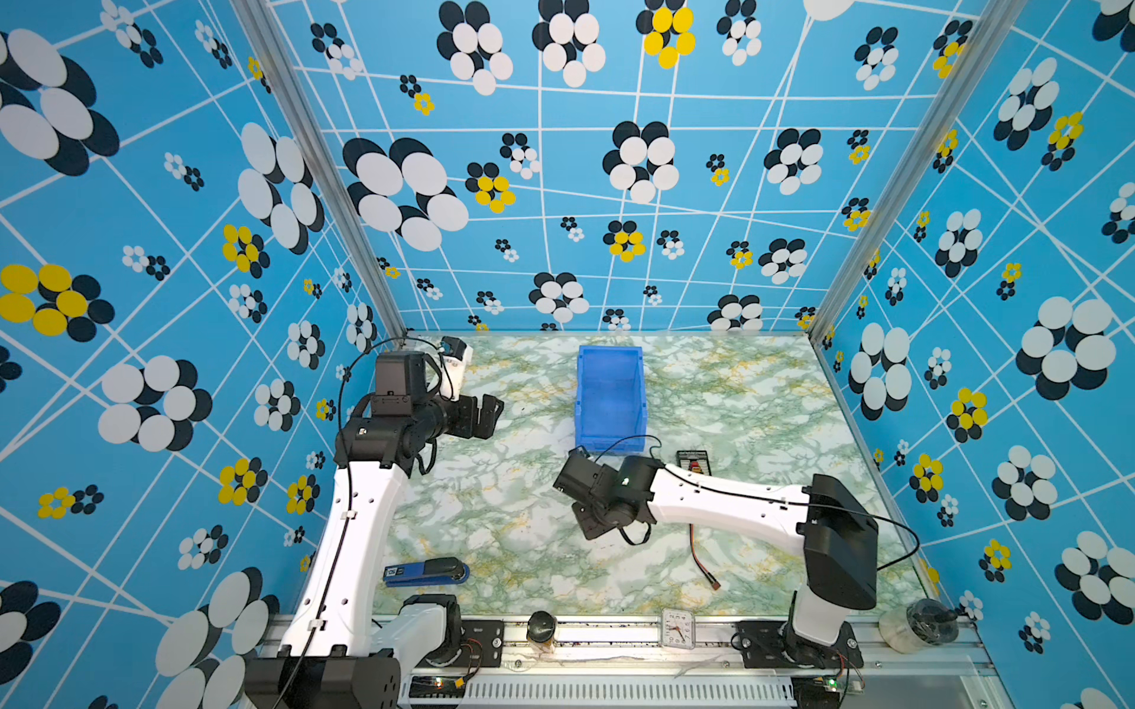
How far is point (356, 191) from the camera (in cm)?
92.6
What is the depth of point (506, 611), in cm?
78.8
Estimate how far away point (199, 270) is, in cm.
62.4
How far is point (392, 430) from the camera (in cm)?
49.1
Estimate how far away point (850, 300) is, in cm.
111.3
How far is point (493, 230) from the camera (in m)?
1.024
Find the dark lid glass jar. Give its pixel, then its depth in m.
(541, 625), 0.678 m
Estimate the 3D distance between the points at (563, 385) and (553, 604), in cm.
50.2
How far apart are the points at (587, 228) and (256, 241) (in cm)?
64.7
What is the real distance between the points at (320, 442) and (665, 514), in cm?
75.8
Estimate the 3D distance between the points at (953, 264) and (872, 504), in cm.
49.5
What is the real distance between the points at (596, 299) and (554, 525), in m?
0.606
